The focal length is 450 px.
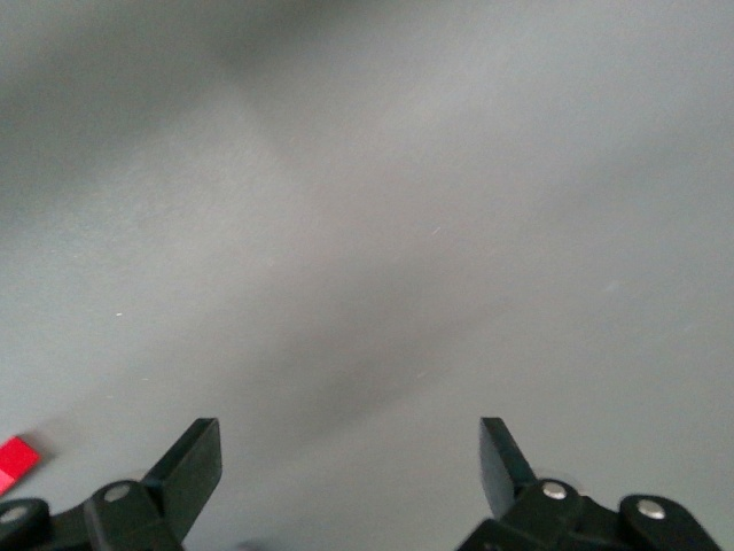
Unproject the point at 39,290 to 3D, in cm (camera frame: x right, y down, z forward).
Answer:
(-30.8, 1.3, 41.0)

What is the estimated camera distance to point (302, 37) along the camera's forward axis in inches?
13.54

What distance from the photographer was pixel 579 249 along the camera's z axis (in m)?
0.387

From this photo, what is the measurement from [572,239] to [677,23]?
17.7 centimetres

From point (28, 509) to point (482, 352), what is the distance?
36.7cm

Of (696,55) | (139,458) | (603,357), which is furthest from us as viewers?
(139,458)

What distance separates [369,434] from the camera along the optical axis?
1.460 ft

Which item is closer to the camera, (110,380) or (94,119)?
(94,119)

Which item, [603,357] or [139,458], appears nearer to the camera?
[603,357]

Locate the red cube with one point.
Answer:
(14, 466)

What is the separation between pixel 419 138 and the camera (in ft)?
1.194

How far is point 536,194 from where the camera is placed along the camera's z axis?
1.229 feet

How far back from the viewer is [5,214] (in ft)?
1.278

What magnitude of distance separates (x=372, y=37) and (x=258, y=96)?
0.333 feet

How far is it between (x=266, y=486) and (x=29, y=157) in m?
0.381

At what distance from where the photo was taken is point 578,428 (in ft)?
1.436

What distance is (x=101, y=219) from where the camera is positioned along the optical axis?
0.389 m

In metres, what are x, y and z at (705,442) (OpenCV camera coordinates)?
(0.335, 0.165, 0.439)
